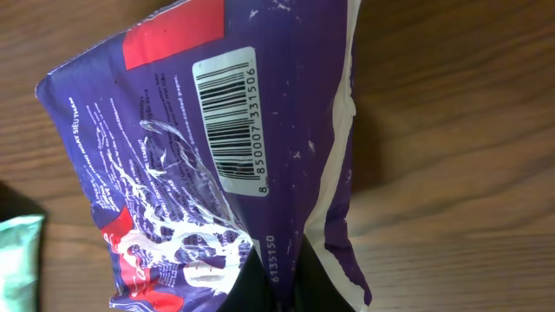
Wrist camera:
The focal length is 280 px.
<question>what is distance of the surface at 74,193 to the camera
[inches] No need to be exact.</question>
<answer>Roughly 8 in from the viewpoint.</answer>
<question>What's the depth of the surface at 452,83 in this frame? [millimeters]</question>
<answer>It's roughly 138 mm from the lens.</answer>
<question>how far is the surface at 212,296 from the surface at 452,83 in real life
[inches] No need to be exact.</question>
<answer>Looks like 6 in.</answer>
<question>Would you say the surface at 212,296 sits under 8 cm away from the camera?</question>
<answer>no</answer>
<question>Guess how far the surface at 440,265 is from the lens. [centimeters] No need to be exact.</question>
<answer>16 cm, roughly.</answer>
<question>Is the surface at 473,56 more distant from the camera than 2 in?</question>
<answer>yes</answer>
